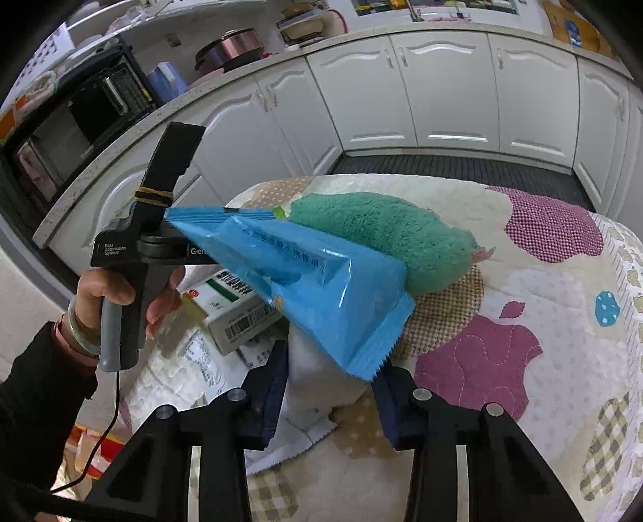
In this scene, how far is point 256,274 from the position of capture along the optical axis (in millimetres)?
103

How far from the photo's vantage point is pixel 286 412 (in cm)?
13.8

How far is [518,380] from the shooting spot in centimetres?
10.4

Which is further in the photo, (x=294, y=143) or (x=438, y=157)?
(x=438, y=157)

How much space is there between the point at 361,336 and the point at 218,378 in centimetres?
12.1

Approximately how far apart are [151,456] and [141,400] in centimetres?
22.8

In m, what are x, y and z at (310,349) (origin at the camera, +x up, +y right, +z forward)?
(-0.025, -0.005, 0.095)

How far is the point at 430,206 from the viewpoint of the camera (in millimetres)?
204

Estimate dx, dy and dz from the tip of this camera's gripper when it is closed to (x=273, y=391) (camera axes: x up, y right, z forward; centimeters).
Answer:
(-0.4, -2.0, -4.2)

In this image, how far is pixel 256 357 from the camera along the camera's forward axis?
146mm

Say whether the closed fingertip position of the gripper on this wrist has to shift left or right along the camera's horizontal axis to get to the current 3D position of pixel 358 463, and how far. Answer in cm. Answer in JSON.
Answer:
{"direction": "right", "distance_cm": 1.9}

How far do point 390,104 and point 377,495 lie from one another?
4.606 ft

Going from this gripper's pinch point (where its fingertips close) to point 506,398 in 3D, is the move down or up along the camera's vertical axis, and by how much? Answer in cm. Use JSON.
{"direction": "down", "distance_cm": 2.8}

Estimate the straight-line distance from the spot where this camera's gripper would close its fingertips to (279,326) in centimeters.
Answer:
4.2

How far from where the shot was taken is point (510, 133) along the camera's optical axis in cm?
78.9

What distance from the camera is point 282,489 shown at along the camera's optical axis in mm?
114

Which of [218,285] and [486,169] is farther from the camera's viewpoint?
[486,169]

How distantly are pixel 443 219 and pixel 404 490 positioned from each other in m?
0.20

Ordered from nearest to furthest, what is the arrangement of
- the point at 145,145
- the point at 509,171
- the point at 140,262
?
the point at 140,262 → the point at 145,145 → the point at 509,171

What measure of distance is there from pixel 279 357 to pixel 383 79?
1328mm

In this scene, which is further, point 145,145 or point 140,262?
point 145,145

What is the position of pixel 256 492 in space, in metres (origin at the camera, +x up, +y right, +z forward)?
(-0.135, -0.044, 0.115)

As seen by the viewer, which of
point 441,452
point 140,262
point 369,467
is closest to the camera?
point 441,452

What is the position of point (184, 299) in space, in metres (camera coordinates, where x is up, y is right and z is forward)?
(-0.009, -0.090, 0.144)

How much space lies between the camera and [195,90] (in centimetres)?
50.6

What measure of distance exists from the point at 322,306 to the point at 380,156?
4.779 feet

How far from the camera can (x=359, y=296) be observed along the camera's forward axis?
8.9 cm
